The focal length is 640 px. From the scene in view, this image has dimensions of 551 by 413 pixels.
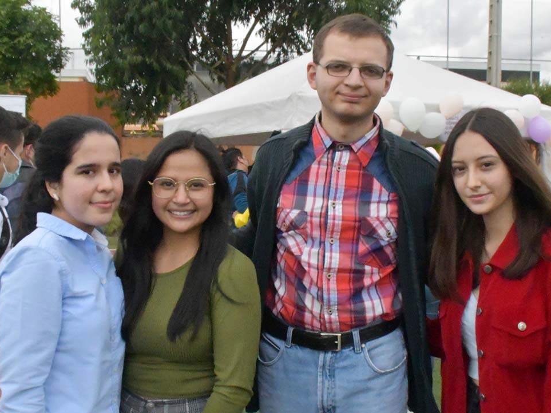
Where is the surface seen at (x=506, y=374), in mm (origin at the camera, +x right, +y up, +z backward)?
(739, -538, -2073)

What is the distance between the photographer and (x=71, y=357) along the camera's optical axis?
69.7 inches

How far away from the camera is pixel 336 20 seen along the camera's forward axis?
7.26 feet

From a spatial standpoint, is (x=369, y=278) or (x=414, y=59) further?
(x=414, y=59)

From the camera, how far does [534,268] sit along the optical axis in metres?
2.04

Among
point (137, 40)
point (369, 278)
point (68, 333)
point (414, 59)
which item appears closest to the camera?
point (68, 333)

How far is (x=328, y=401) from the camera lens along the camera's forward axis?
84.0 inches

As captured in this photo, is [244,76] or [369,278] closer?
[369,278]

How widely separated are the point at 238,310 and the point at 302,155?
0.65 m

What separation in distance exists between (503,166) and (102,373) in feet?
4.66

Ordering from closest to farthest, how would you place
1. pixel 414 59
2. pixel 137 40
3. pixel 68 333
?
pixel 68 333, pixel 414 59, pixel 137 40

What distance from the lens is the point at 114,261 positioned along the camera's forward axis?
2.14 m

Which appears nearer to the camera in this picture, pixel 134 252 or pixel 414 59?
pixel 134 252

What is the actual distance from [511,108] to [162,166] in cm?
486

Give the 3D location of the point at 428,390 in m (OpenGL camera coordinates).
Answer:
(0.53, -0.64, -2.23)

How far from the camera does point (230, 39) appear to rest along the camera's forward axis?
14872 mm

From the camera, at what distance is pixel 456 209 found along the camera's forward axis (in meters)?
2.22

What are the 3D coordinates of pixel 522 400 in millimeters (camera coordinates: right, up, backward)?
(790, -619, -2068)

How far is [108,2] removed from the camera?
13428mm

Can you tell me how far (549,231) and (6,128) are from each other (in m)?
2.36

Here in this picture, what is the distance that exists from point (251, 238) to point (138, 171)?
1.73 ft

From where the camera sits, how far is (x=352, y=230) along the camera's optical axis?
2.15 m

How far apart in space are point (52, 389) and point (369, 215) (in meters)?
1.12
